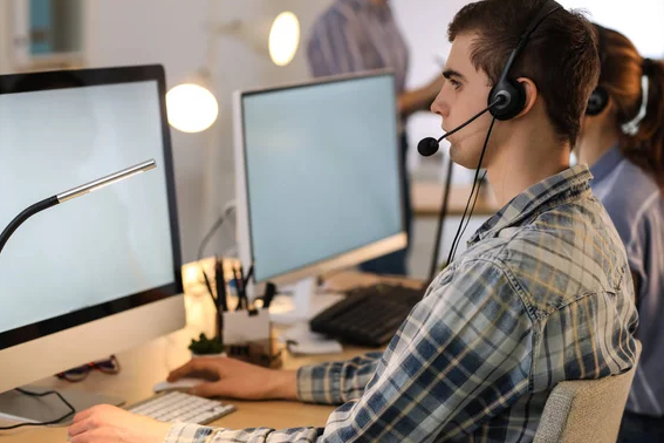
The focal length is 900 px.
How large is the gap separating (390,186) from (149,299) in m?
0.78

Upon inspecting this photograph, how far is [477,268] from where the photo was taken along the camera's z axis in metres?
0.98

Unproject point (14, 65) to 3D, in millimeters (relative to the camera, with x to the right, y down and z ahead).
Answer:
(-1177, -580, 3346)

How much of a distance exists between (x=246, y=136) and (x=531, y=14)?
70 centimetres

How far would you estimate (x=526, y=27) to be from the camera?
1.10 meters

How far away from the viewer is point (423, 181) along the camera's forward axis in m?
4.33

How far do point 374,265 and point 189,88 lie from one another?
5.07ft

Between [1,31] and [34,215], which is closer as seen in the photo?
[34,215]

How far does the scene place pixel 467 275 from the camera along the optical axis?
0.98 m

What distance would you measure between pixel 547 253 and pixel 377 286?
3.50 ft

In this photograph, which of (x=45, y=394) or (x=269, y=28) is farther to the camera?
(x=269, y=28)

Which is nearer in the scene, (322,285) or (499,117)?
(499,117)

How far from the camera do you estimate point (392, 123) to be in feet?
6.75

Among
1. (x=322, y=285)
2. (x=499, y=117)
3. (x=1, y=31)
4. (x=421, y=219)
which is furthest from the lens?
(x=421, y=219)

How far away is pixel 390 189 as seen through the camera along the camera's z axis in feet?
6.76

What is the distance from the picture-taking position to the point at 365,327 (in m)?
1.73

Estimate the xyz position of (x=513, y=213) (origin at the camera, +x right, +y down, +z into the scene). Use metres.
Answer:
(0.22, -0.01, 1.09)

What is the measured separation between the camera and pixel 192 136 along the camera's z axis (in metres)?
4.20

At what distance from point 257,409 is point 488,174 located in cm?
52

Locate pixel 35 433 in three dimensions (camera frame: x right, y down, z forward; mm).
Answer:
(-419, 299, 1275)

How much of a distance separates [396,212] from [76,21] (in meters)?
2.01

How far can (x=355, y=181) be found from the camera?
195cm

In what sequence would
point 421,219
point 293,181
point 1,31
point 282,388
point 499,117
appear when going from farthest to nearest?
point 421,219, point 1,31, point 293,181, point 282,388, point 499,117
